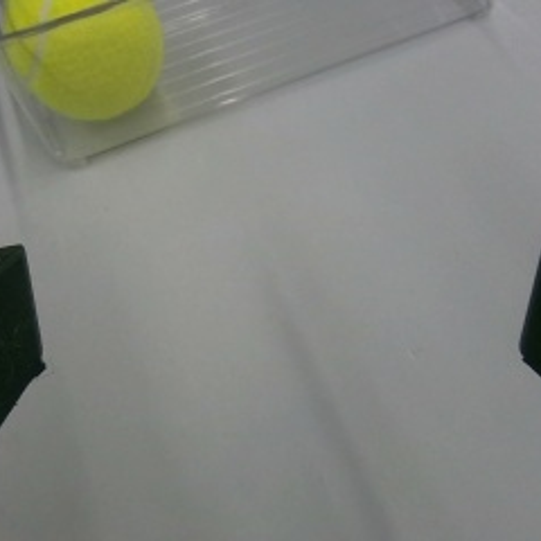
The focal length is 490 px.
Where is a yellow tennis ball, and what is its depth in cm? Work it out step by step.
Position in the image: (89, 61)
Endpoints: (7, 59), (161, 59)
Size in the image = 161 - 7 = 154 px
Actual size ≈ 6.3 cm
Distance from the camera = focal length × actual size / size in the image = 490 × 6.3 / 154 = 20.0 cm
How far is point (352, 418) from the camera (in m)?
0.186
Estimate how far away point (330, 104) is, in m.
0.251
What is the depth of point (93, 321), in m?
0.207
